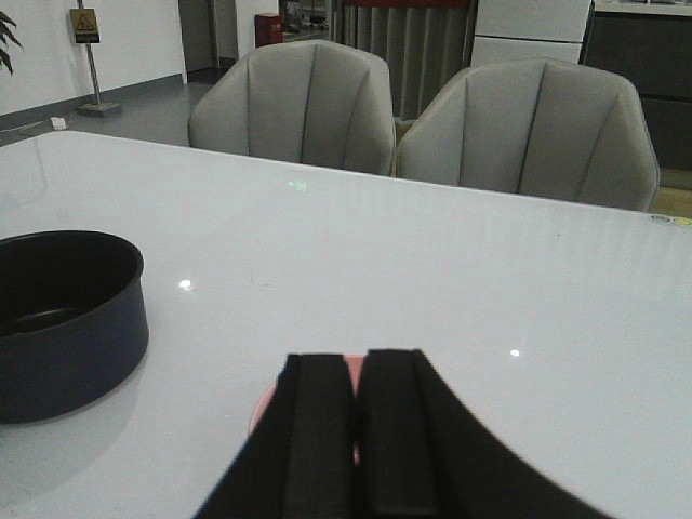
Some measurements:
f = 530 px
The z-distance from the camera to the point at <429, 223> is 745 mm.
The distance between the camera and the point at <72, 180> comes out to 859 mm.
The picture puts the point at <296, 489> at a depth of 74 mm.
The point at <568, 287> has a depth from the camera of 600 mm.
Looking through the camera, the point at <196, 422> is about 408 mm away.
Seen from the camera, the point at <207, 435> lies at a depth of 398 mm.
